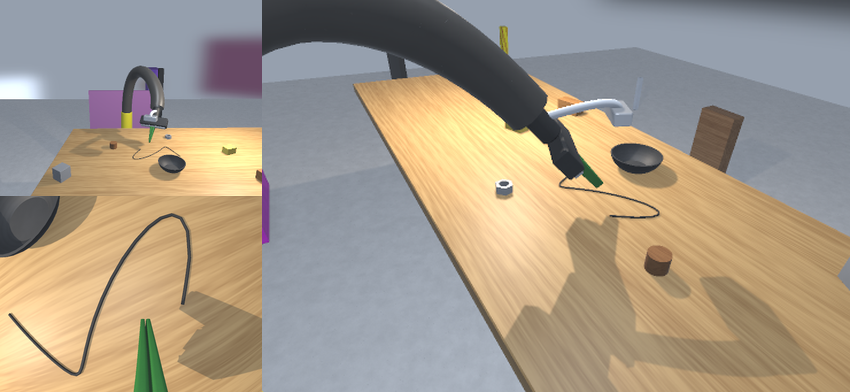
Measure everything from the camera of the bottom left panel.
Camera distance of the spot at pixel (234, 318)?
164 mm.
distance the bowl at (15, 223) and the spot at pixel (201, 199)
233 mm.
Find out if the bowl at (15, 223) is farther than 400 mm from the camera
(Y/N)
N.
